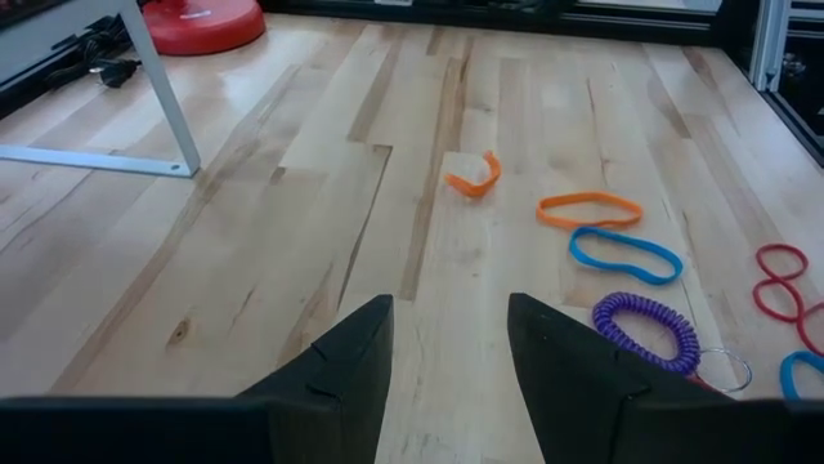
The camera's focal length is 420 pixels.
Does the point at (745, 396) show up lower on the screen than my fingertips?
yes

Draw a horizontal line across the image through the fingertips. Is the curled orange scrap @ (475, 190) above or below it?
above

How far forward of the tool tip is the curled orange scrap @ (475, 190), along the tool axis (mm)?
217 mm

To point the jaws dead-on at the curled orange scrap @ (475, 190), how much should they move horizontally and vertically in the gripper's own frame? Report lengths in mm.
35 mm right, 21 mm down

